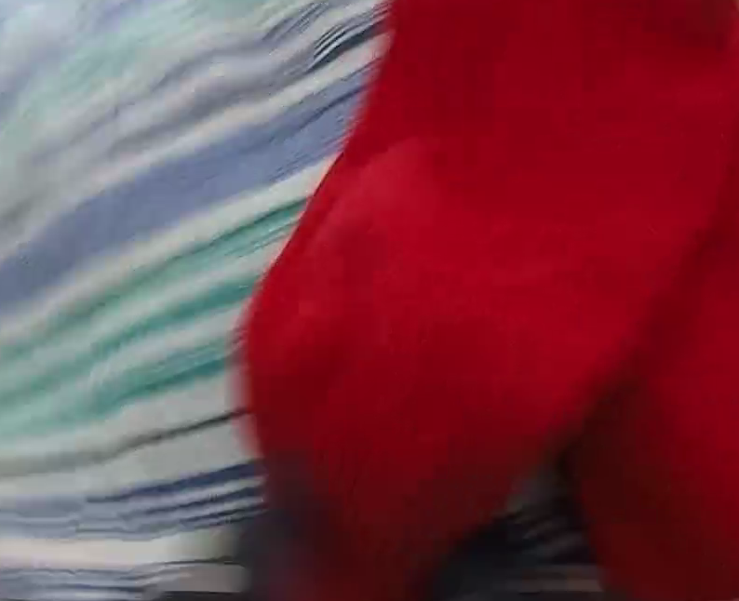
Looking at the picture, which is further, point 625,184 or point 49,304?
point 49,304

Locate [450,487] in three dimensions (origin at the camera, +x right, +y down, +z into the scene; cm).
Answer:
(1.5, 3.4, 10.1)

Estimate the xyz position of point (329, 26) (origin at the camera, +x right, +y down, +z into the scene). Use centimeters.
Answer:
(-1.7, -12.1, 23.3)

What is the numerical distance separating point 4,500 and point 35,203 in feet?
0.520

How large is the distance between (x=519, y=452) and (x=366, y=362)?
3.5 cm

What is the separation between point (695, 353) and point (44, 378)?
21.5 cm

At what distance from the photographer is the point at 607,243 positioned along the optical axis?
0.373ft

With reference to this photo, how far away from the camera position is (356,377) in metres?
0.114

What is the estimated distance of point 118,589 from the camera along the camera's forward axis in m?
0.137

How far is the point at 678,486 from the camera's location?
0.319ft

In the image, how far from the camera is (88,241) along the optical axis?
0.224 m

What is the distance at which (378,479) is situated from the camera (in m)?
0.107

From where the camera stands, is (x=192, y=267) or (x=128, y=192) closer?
(x=192, y=267)

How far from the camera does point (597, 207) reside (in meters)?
0.119

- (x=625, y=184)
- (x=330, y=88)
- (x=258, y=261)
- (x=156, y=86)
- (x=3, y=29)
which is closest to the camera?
(x=625, y=184)

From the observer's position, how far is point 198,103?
0.239 meters

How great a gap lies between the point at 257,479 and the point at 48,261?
0.529ft

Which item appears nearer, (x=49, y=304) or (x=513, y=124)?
(x=513, y=124)

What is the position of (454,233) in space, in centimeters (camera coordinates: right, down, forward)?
(1.8, -1.5, 12.2)

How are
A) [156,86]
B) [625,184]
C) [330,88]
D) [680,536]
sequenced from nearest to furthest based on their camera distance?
[680,536]
[625,184]
[330,88]
[156,86]

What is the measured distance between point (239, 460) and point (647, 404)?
102mm

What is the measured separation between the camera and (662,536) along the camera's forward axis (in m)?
0.096

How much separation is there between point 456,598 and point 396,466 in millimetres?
33
